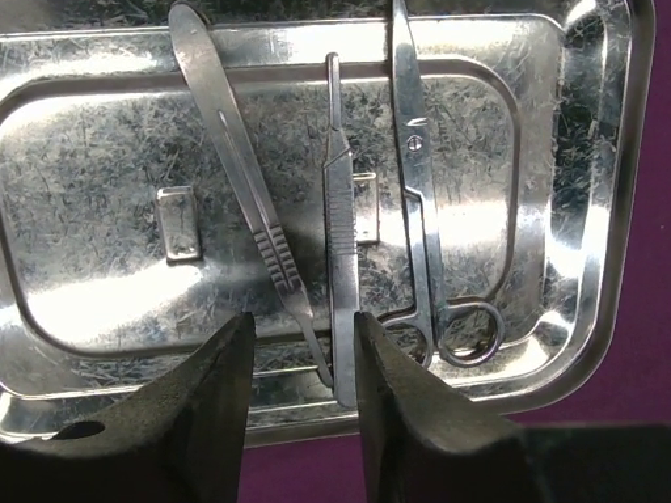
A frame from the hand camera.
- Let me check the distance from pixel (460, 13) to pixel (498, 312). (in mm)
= 105
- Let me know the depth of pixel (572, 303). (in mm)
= 193
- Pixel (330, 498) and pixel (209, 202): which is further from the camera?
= pixel (330, 498)
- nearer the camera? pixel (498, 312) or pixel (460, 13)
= pixel (460, 13)
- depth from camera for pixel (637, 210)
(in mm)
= 186
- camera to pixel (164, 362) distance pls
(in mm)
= 181
